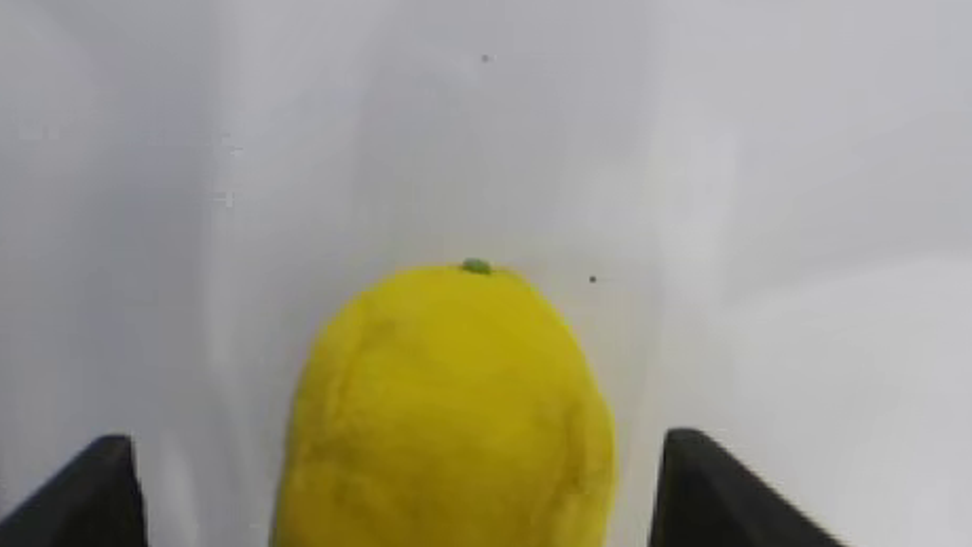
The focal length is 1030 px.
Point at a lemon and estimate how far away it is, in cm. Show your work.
Pixel: (440, 499)
Edge pixels: (279, 482), (608, 528)
Size in pixels = sqrt((608 - 279)**2 + (528 - 482)**2) = 332 px
True size ~ 4.5 cm
Distance from the camera = focal length * true size / size in pixels = 1030 * 4.5 / 332 = 14.0 cm
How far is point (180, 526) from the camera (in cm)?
19.0
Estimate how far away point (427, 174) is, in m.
0.171
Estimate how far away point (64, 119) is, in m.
0.191
